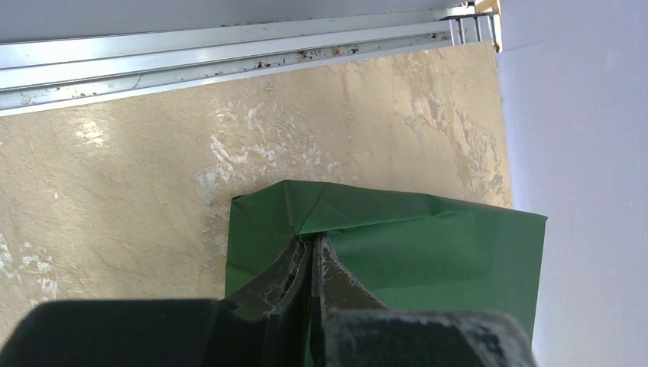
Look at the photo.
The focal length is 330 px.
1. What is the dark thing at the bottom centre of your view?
Your own gripper
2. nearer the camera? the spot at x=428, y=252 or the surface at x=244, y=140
The spot at x=428, y=252
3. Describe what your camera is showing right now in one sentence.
Your dark gripper is pinching a folded piece of green fabric or paper over a worn beige surface, with a metal track along the top and a pale wall on the right.
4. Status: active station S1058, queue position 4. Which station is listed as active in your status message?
Station S1058
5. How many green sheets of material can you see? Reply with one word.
One
